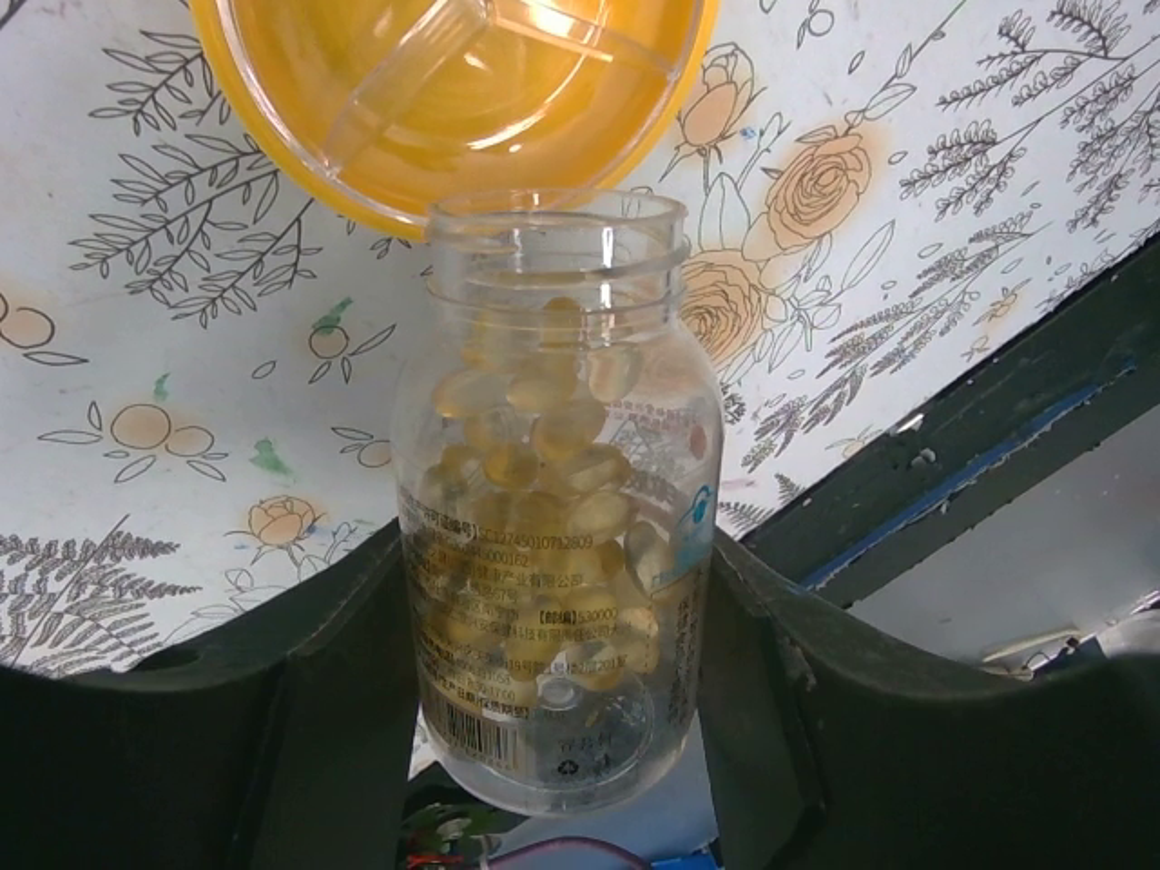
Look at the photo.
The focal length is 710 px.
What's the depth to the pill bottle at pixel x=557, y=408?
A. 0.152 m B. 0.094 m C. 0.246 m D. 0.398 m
B. 0.094 m
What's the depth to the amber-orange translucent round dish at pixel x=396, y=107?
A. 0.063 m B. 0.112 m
B. 0.112 m
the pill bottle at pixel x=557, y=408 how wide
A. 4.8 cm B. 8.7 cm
A. 4.8 cm
